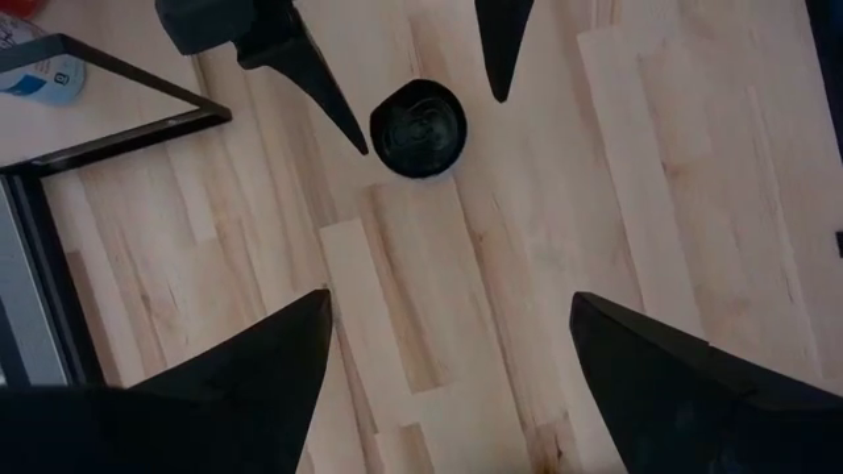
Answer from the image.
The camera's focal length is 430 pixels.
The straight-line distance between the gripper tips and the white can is 39.8 centimetres.
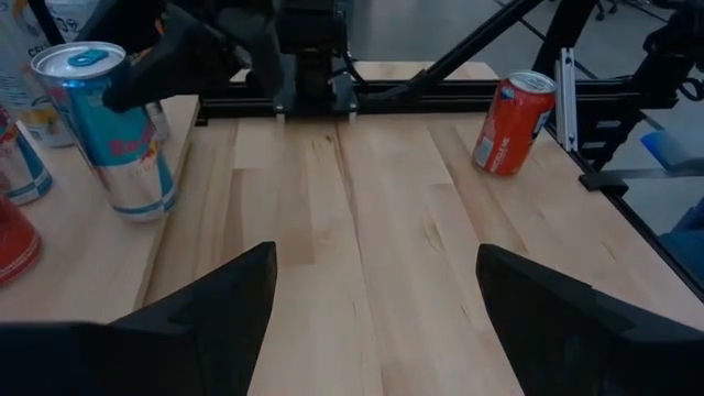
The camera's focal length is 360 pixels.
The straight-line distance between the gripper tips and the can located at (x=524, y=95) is 36.0 centimetres.
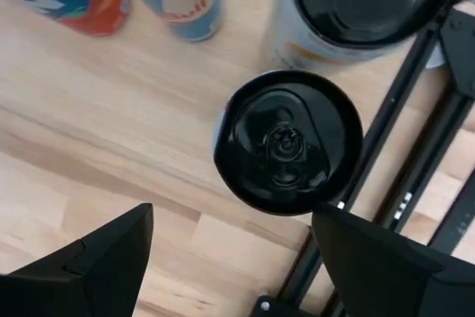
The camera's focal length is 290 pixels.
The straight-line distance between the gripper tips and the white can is 7.4 centimetres.
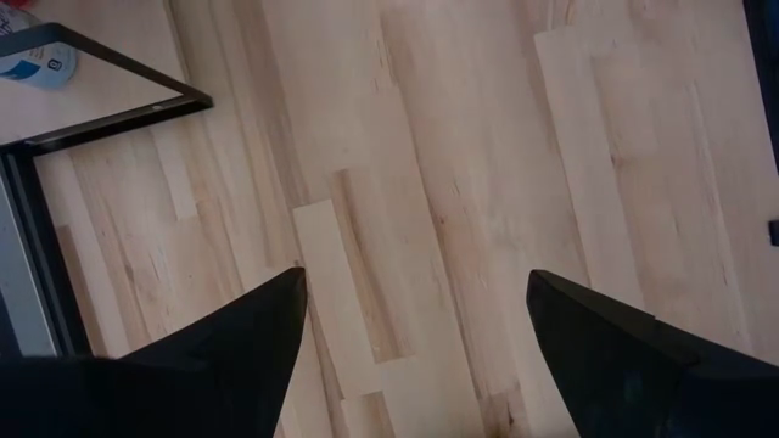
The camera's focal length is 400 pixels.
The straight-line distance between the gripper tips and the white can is 39.6 centimetres.
